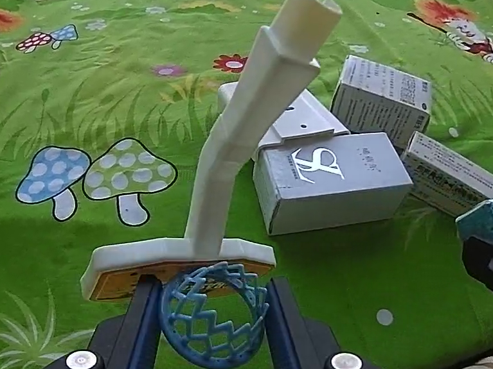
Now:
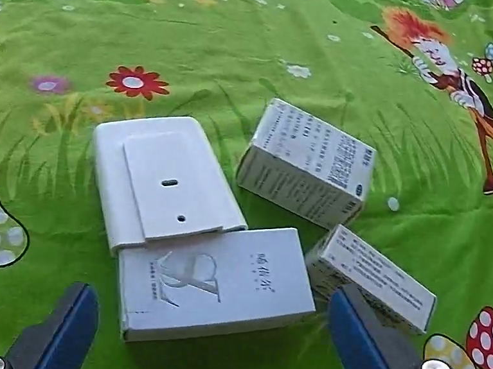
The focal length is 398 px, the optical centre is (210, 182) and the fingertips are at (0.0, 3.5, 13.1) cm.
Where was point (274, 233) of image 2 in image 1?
[370, 136]
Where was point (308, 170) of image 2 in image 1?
[384, 95]
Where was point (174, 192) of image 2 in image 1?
[293, 113]
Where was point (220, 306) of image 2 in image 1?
[344, 181]
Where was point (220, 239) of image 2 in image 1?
[333, 140]
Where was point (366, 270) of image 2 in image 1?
[443, 160]
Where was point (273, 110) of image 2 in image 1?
[349, 61]
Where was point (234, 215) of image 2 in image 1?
[339, 125]
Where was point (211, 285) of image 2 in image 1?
[334, 169]
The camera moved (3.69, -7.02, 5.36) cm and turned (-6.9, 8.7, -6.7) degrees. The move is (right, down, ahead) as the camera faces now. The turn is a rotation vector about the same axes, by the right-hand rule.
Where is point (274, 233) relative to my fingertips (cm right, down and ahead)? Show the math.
Same point in image 1: (370, 136)
Lens distortion: noticeable, but triangulation still works here
With the camera's turn undone = (370, 136) rotated by (6.9, -8.7, 6.7) degrees = (312, 105)
Shift in y = 105 - 233 = -128 px
Pixels from centre = 105 - 182 = -77 px
Depth = (focal length × move down - pixels from centre × move ahead) / shift = (398 × (-7.02) - (-77) × 5.36) / (-128) = (-2793.96 - (-412.72)) / (-128) = -2381.24 / (-128) = 18.6 cm
Right of the camera = (x - centre x) × depth / focal length = (274 - 210) × 18.6 / 398 = 3.0 cm
Down from the camera = (y - centre y) × depth / focal length = (233 - 182) × 18.6 / 398 = 2.4 cm
From the fingertips = (right, down, depth) - fingertips = (3.0, 2.4, 18.6) - (0.0, 3.5, 13.1) = (3.0, -1.1, 5.5) cm
Is that point where the fingertips would close? no
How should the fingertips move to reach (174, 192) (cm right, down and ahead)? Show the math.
Same point in image 1: (293, 113)
Lens distortion: small
With the camera's turn undone = (293, 113) rotated by (6.9, -8.7, 6.7) degrees = (243, 71)
Shift in y = 71 - 192 = -121 px
Pixels from centre = 71 - 182 = -111 px
Depth = (focal length × move down - pixels from centre × move ahead) / shift = (398 × (-7.02) - (-111) × 5.36) / (-121) = (-2793.96 - (-594.96)) / (-121) = -2199 / (-121) = 18.2 cm
Right of the camera = (x - centre x) × depth / focal length = (174 - 210) × 18.2 / 398 = -1.6 cm
Down from the camera = (y - centre y) × depth / focal length = (192 - 182) × 18.2 / 398 = 0.5 cm
From the fingertips = (right, down, depth) - fingertips = (-1.6, 0.5, 18.2) - (0.0, 3.5, 13.1) = (-1.6, -3.0, 5.1) cm
Is that point where the fingertips would close? no
